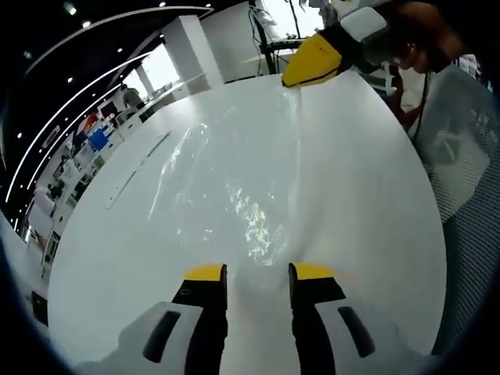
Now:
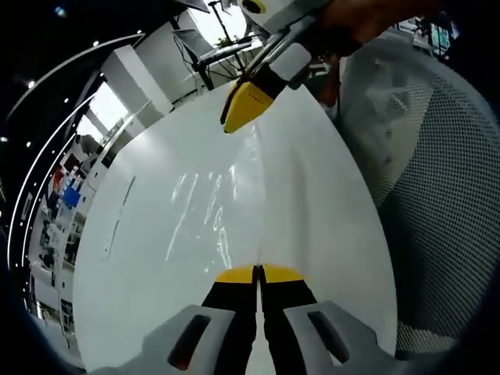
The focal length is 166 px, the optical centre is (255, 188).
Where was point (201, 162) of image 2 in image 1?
[254, 134]
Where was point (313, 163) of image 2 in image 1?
[390, 175]
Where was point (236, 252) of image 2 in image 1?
[277, 255]
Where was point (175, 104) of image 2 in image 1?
[228, 83]
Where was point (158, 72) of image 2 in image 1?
[218, 49]
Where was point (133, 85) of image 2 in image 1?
[190, 54]
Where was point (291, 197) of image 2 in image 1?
[363, 204]
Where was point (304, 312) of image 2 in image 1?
on the gripper
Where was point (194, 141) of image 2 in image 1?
[249, 112]
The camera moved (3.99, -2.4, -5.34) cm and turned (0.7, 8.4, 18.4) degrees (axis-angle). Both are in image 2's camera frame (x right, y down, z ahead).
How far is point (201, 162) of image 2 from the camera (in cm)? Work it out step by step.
Same point in image 1: (254, 134)
Lens distortion: small
With the camera's turn undone = (254, 134) rotated by (-0.7, -8.4, -18.4) degrees = (213, 142)
Shift in y = 142 - 162 = -20 px
Pixels from centre = 142 - 188 = -46 px
Depth = (focal length * move down - pixels from centre * move ahead) / shift = (166 * (-2.4) - (-46) * (-5.34)) / (-20) = (-398.4 - 245.64) / (-20) = -644.04 / (-20) = 32.2 cm
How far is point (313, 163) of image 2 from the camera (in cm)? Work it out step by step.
Same point in image 1: (390, 175)
Lens distortion: too large to triangulate
Estimated depth ~ 21.9 cm
